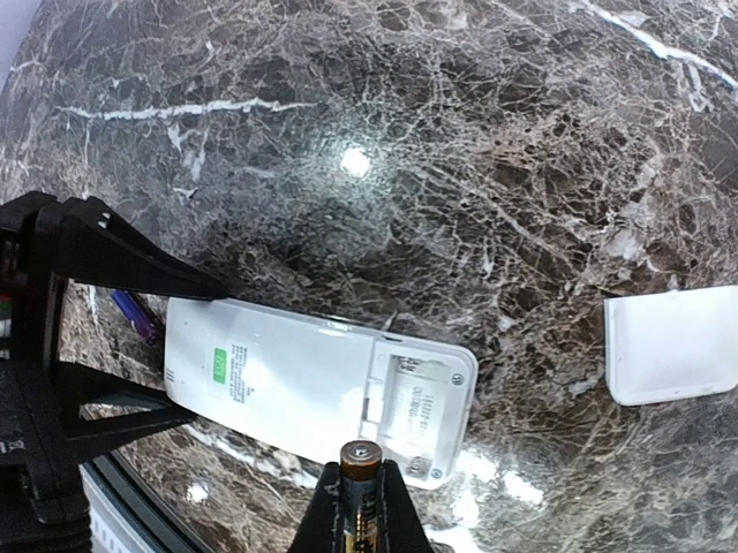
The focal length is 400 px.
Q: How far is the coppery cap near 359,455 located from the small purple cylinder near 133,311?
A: 0.164 m
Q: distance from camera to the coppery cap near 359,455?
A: 0.087 m
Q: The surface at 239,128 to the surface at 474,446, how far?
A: 0.174 m
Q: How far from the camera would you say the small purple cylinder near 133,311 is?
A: 0.193 m
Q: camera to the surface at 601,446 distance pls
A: 0.118 m
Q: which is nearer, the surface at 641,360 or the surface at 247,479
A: the surface at 641,360
